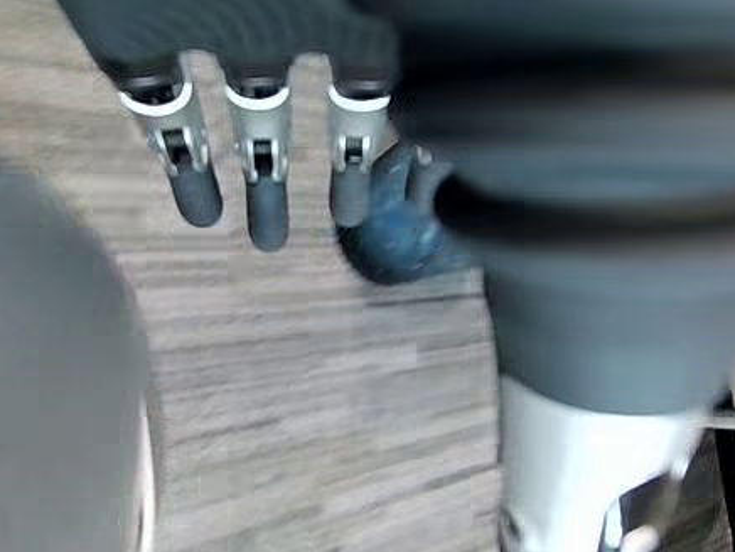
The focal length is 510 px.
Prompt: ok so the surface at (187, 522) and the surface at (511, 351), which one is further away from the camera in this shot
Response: the surface at (187, 522)

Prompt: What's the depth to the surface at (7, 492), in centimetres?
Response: about 9.1 cm

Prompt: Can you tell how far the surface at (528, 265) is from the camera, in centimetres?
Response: about 9.0 cm

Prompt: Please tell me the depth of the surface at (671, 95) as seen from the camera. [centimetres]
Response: about 6.8 cm

